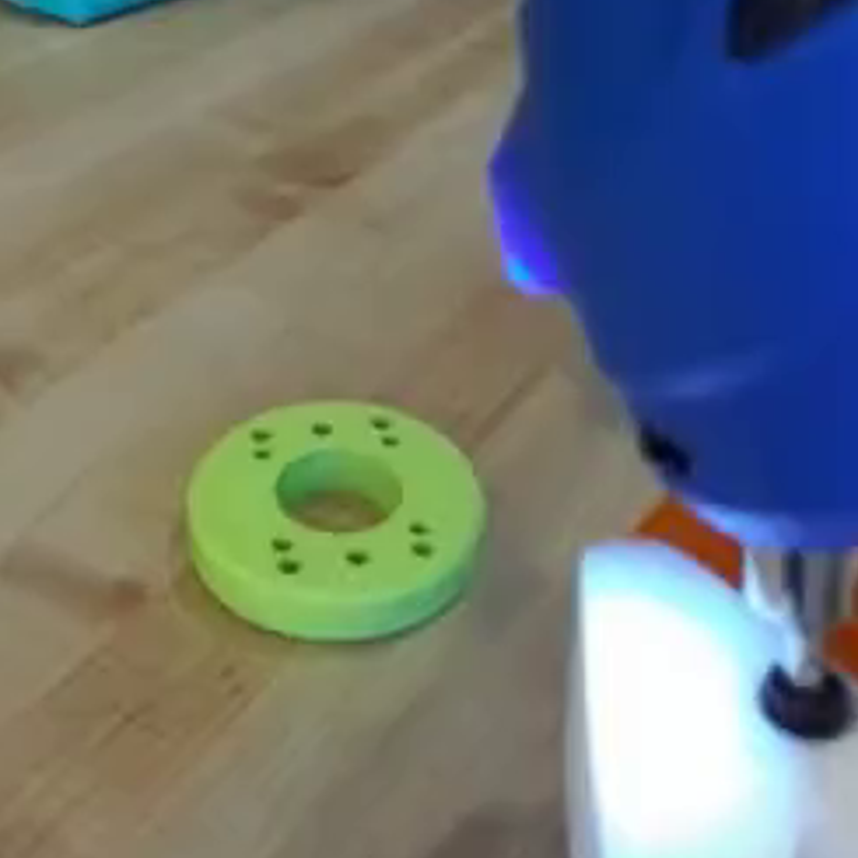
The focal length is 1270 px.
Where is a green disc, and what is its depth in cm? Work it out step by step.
Location: (337, 513)
Endpoints: (187, 521), (485, 521)
Span in the image = 485 − 187 = 298 px
True span ≈ 8.7 cm
Distance = focal length × true span ÷ span in the image = 1270 × 8.7 ÷ 298 = 37.1 cm
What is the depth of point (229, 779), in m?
0.323
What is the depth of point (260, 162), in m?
0.574
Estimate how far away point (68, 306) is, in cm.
47.1
